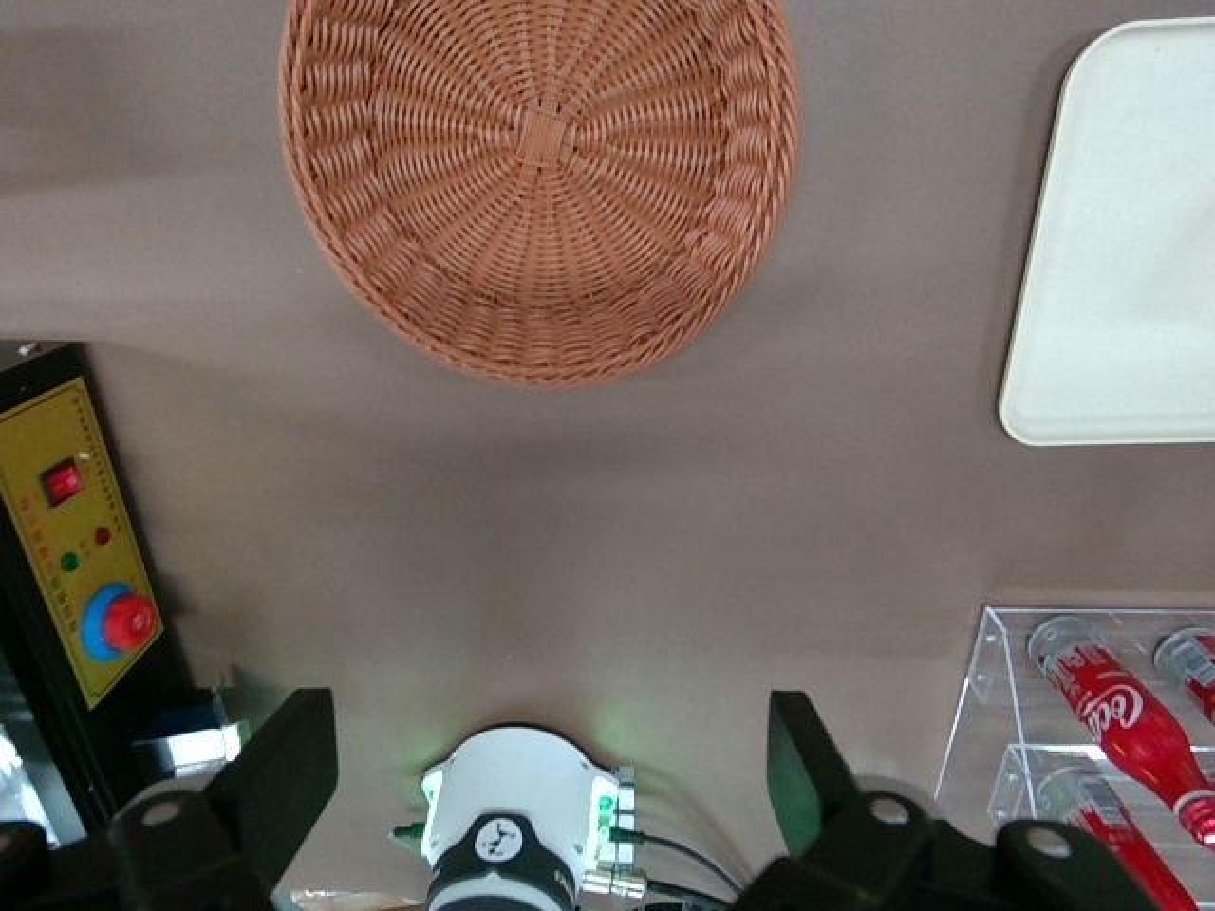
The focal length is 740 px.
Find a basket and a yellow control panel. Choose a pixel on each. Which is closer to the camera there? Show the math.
Basket: at (536, 181), depth ~ 46.5 cm
Yellow control panel: at (86, 551), depth ~ 53.9 cm
Depths: 46.5 < 53.9
Closer to the camera: basket
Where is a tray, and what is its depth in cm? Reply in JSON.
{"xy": [1121, 249], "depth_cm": 47.9}
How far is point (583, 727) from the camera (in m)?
0.685
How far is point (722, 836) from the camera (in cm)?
74.3
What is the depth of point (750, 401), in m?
0.536
